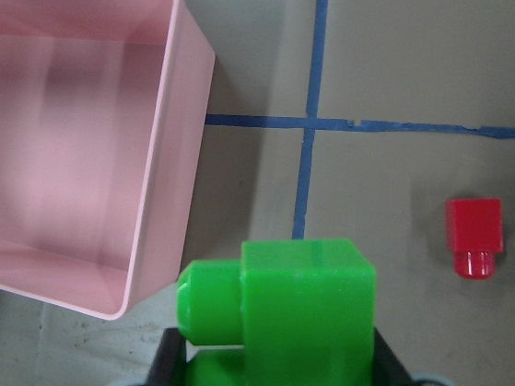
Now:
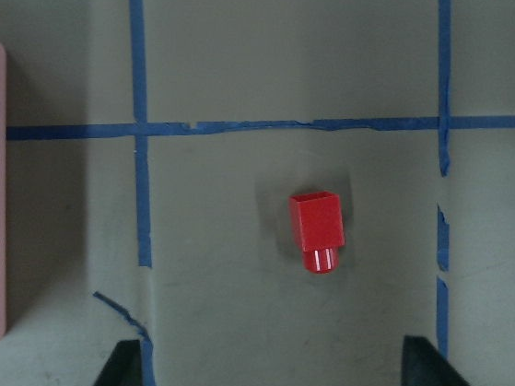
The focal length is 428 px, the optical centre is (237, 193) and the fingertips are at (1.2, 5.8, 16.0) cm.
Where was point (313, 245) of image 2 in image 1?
[466, 246]
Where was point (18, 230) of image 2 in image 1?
[201, 197]
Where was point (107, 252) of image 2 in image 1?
[266, 226]
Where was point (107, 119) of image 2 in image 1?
[283, 112]
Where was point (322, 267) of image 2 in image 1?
[475, 272]
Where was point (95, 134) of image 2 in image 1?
[271, 124]
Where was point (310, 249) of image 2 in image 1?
[463, 250]
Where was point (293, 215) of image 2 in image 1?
[448, 216]
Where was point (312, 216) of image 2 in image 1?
[469, 216]
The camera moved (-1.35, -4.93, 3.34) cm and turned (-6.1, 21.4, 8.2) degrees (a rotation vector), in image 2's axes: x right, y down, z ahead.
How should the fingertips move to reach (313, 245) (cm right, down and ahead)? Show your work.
In image 1: (466, 246)
Lens distortion: small
Without the rotation = (466, 246) rotated by (6.1, -21.4, -8.2) degrees = (289, 178)
Parallax in y = 178 − 245 = -67 px
Pixels from centre = 178 − 193 = -15 px
Depth = (focal length × move down − pixels from centre × move ahead) / parallax = (428 × (-4.93) − (-15) × 3.34) / (-67) = (-2110.04 − (-50.1)) / (-67) = -2059.94 / (-67) = 30.7 cm
Right of the camera = (x − centre x) × depth / focal length = (313 − 237) × 30.7 / 428 = 5.5 cm
Down from the camera = (y − centre y) × depth / focal length = (245 − 193) × 30.7 / 428 = 3.7 cm
From the fingertips = (right, down, depth) − fingertips = (5.5, 3.7, 30.7) − (1.2, 5.8, 16.0) = (4.3, -2.1, 14.7) cm
Would the fingertips close on that exact spot? no
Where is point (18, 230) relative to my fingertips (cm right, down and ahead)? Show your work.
In image 1: (201, 197)
Lens distortion: small
Without the rotation = (201, 197) rotated by (6.1, -21.4, -8.2) degrees = (24, 167)
Parallax in y = 167 − 230 = -63 px
Pixels from centre = 167 − 193 = -26 px
Depth = (focal length × move down − pixels from centre × move ahead) / parallax = (428 × (-4.93) − (-26) × 3.34) / (-63) = (-2110.04 − (-86.84)) / (-63) = -2023.2 / (-63) = 32.1 cm
Right of the camera = (x − centre x) × depth / focal length = (18 − 237) × 32.1 / 428 = -16.4 cm
Down from the camera = (y − centre y) × depth / focal length = (230 − 193) × 32.1 / 428 = 2.8 cm
From the fingertips = (right, down, depth) − fingertips = (-16.4, 2.8, 32.1) − (1.2, 5.8, 16.0) = (-17.6, -3.0, 16.1) cm
Would the fingertips close on that exact spot? no
